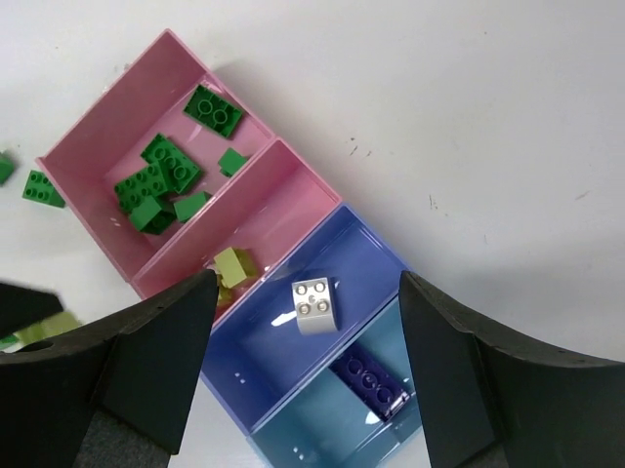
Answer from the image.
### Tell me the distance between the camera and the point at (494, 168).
The depth is 33.2 cm.

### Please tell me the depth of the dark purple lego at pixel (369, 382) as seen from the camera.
Roughly 31.4 cm from the viewpoint.

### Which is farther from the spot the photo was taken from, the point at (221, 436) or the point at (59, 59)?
Looks like the point at (59, 59).

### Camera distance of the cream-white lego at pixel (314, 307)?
Its depth is about 32.1 cm.

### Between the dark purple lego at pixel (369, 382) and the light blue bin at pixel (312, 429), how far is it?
Roughly 6.5 cm.

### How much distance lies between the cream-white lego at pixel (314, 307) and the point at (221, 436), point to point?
My estimate is 15.0 cm.

